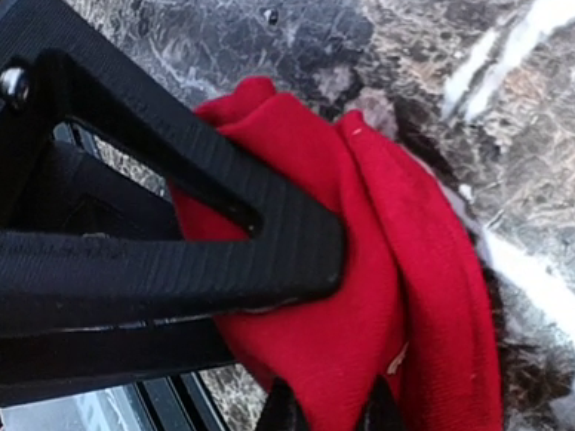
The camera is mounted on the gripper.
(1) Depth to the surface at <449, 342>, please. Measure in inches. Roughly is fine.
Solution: The depth is 3 in.
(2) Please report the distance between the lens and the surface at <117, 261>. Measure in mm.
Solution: Roughly 64 mm.
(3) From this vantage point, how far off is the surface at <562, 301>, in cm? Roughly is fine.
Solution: 7 cm, roughly.
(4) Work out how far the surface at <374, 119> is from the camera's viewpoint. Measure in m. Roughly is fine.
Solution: Maybe 0.10 m.
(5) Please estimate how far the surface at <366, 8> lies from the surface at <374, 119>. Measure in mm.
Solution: Estimated: 24 mm.
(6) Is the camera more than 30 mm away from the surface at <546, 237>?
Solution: yes
